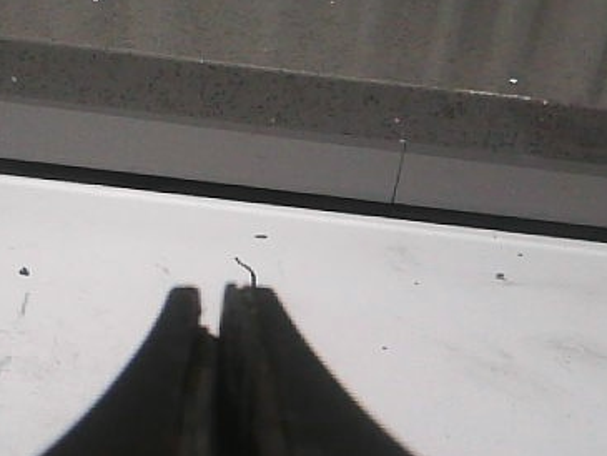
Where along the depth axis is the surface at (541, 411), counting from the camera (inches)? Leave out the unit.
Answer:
16.0
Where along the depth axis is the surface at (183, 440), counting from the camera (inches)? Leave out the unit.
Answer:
3.2
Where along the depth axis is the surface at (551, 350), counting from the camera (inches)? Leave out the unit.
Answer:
17.8
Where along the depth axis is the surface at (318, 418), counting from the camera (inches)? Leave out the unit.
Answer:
3.4
